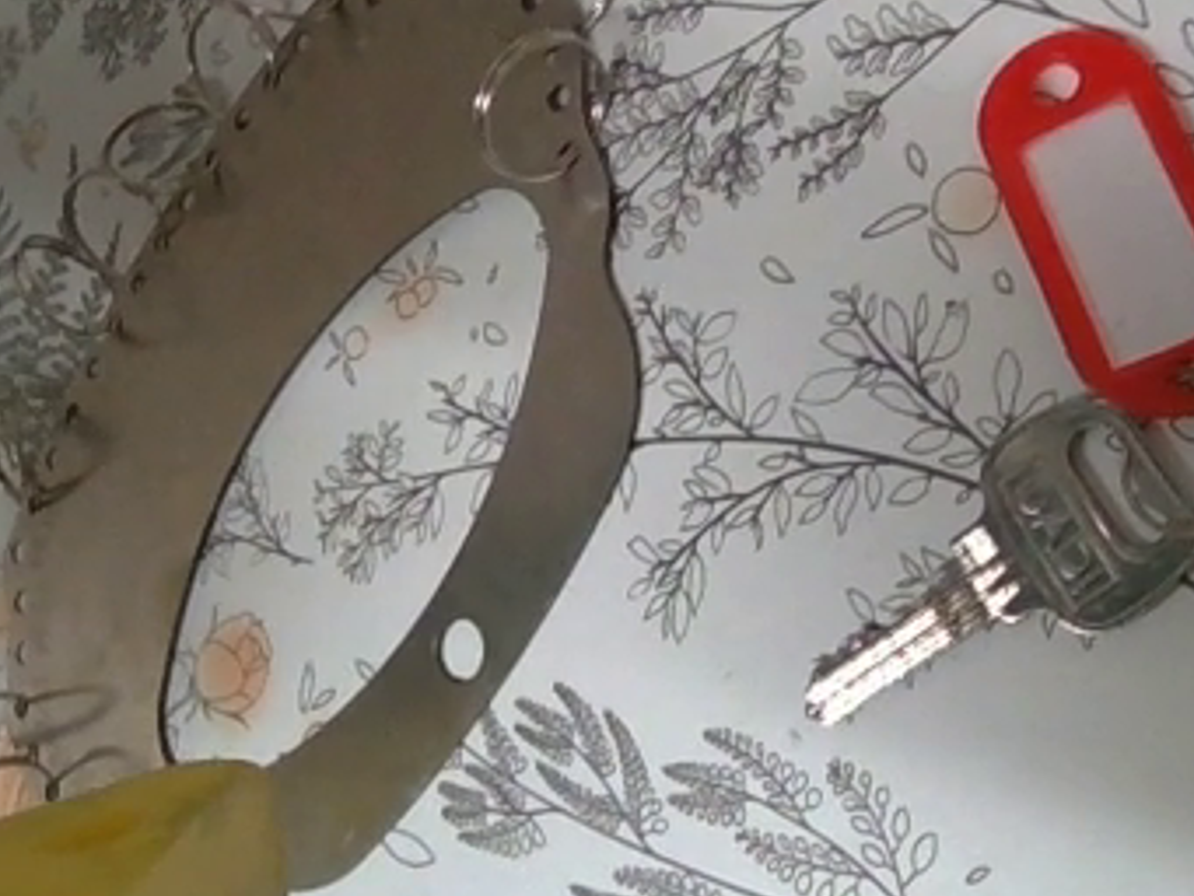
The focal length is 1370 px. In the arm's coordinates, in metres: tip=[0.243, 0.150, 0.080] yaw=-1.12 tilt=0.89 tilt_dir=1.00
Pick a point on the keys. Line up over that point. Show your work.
Keys: at (1097, 512)
Going straight down, the gripper lands at: (1089, 768)
Offset right in the image ≈ 0.003 m
Offset up in the image ≈ 0.027 m
Image right, in the arm's axes = (cos(yaw), sin(yaw)) = (cos(-1.12), sin(-1.12)) = (0.436, -0.900)
Image up, in the arm's axes = (-sin(yaw), cos(yaw)) = (0.900, 0.436)
Move = offset right × image right + offset up × image up = 0.003 × (0.436, -0.900) + 0.027 × (0.900, 0.436) = (0.026, 0.009) m
Goal = tip + move = (0.243, 0.150) + (0.026, 0.009) = (0.269, 0.159) m
Distance to move = √(0.026² + 0.009²) = 0.028 m
Lined up already (within 0.02 m)? 0.028 ≥ 0.02, so no
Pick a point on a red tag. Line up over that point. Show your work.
Red tag: at (1125, 225)
Going straight down, the gripper lands at: (1089, 768)
Offset right in the image ≈ 0.011 m
Offset up in the image ≈ 0.059 m
Image right, in the arm's axes = (cos(yaw), sin(yaw)) = (cos(-1.12), sin(-1.12)) = (0.436, -0.900)
Image up, in the arm's axes = (-sin(yaw), cos(yaw)) = (0.900, 0.436)
Move = offset right × image right + offset up × image up = 0.011 × (0.436, -0.900) + 0.059 × (0.900, 0.436) = (0.058, 0.016) m
Goal = tip + move = (0.243, 0.150) + (0.058, 0.016) = (0.301, 0.166) m
Distance to move = √(0.058² + 0.016²) = 0.060 m
Lined up already (within 0.02 m)? 0.060 ≥ 0.02, so no
